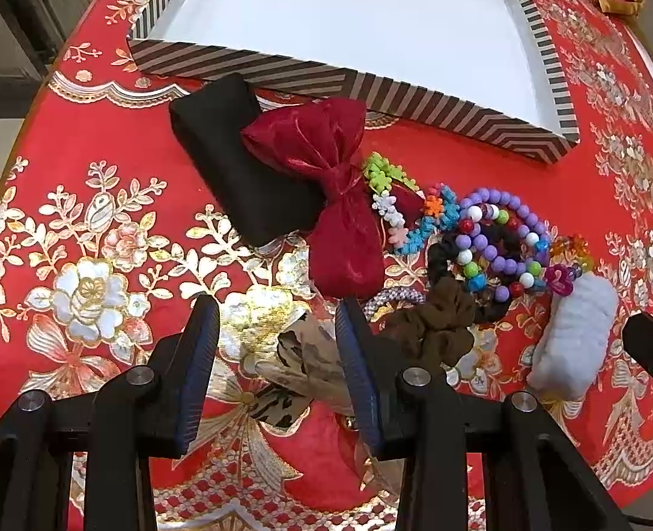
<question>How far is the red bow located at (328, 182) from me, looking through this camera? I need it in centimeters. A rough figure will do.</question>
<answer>~18 cm.</answer>
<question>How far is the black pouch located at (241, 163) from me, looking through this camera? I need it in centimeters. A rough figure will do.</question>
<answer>~18 cm.</answer>
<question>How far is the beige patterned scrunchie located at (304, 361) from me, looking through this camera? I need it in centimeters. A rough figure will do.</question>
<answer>~16 cm.</answer>
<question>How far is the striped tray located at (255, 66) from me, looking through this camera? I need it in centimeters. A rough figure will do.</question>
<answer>~20 cm.</answer>
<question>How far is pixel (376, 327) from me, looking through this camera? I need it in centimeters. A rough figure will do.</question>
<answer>~20 cm.</answer>
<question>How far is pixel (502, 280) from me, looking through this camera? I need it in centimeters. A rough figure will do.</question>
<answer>~22 cm.</answer>
